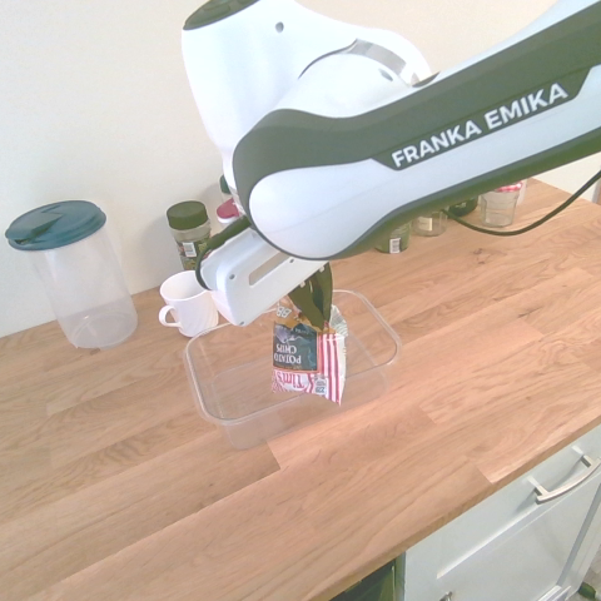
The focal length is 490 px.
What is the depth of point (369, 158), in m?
0.248
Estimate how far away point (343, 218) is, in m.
0.272
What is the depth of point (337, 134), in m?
0.249
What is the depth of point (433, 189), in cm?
25.4
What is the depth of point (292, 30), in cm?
31.6
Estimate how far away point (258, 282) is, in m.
0.455
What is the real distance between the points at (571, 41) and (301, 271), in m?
0.329
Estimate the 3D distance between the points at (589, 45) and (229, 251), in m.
0.312
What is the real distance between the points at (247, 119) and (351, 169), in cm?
13.2
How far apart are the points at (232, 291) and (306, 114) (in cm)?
20.9
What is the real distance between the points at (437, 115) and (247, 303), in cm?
28.1
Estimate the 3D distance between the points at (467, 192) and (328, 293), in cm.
31.4
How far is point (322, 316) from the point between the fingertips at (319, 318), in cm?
2.0
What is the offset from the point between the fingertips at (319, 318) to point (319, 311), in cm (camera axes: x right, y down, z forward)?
0.1, -1.0, -2.8
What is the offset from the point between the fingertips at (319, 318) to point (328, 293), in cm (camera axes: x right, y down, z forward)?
1.1, -3.0, -3.3
